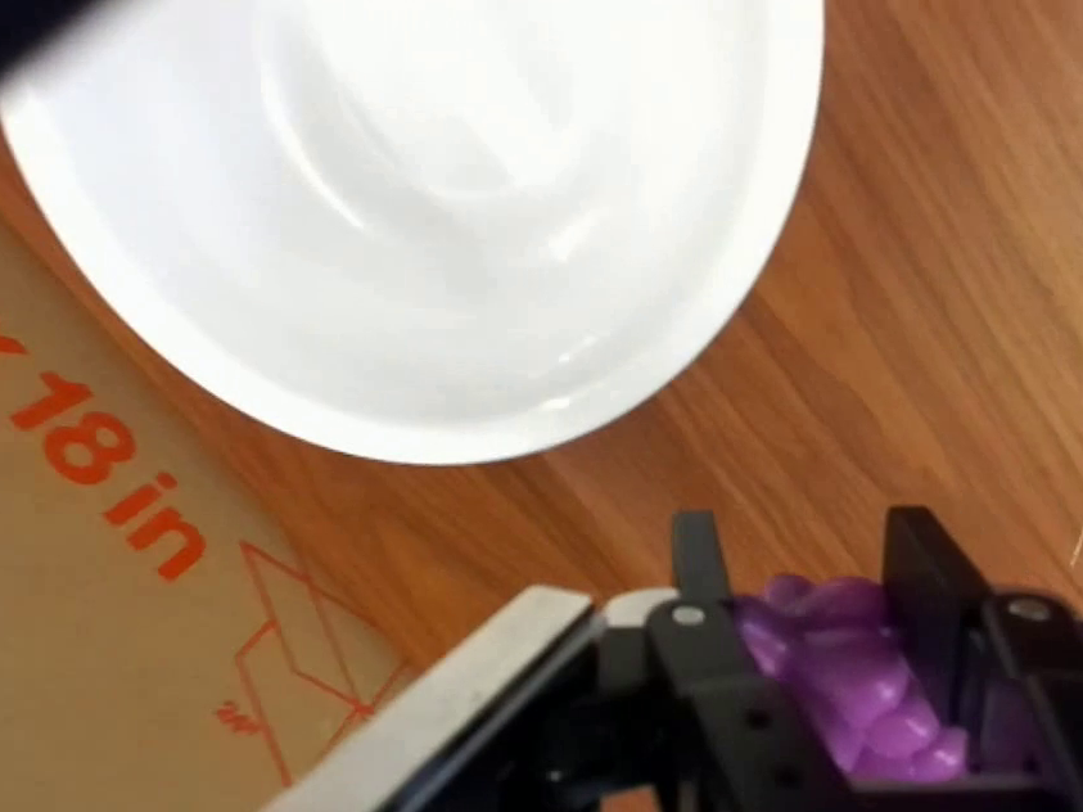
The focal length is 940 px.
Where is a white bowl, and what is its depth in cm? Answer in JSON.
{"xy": [420, 207], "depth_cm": 31.2}
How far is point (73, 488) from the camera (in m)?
0.32
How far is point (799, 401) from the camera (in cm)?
32.7
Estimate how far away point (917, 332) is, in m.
0.31
